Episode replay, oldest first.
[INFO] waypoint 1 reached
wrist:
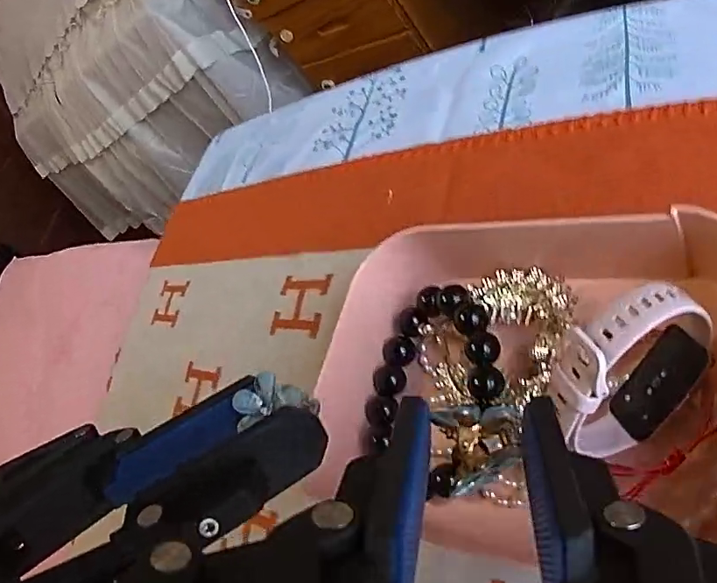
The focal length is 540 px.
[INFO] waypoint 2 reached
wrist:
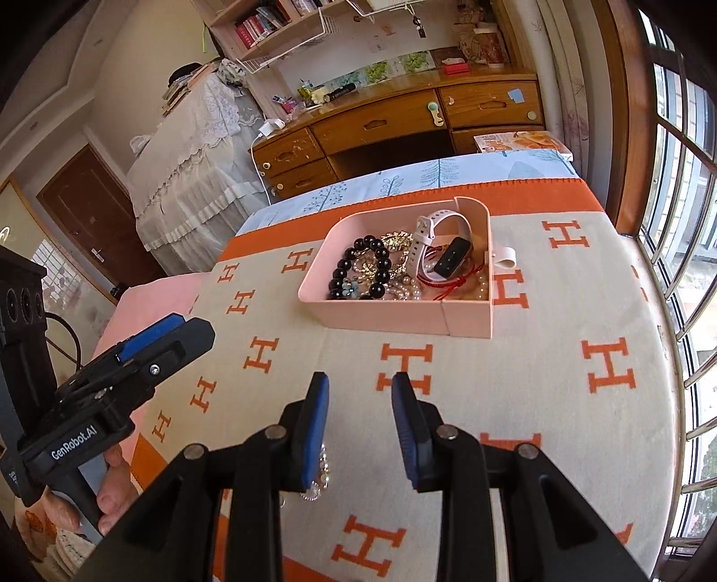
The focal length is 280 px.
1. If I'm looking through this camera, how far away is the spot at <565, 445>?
5.1 inches
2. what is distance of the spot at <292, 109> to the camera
44.1 inches
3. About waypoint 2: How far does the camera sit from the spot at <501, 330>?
8.0 inches
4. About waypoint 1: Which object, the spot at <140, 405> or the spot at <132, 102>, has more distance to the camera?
the spot at <132, 102>
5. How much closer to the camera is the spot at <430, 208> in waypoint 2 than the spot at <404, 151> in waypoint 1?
3.3 inches
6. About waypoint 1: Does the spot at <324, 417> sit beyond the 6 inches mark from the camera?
yep
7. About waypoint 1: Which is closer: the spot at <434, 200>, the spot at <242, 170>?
the spot at <434, 200>
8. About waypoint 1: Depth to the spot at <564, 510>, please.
3.1 inches
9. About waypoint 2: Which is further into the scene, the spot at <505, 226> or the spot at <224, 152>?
the spot at <224, 152>
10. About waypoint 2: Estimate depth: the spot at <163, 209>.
53.5 inches
